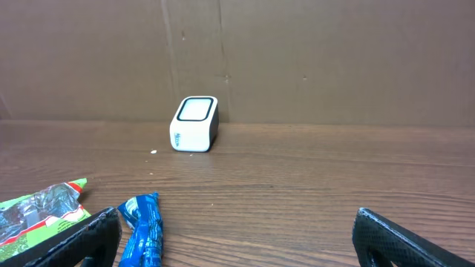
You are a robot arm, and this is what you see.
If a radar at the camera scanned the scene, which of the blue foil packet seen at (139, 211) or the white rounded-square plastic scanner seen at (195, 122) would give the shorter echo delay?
The blue foil packet.
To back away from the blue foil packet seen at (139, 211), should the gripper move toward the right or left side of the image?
Right.
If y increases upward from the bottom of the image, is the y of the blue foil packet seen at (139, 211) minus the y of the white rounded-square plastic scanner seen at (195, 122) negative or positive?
Negative.
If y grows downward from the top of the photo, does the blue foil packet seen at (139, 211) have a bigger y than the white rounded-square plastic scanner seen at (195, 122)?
Yes.
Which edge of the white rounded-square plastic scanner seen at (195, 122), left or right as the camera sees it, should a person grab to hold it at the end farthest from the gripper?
Left.
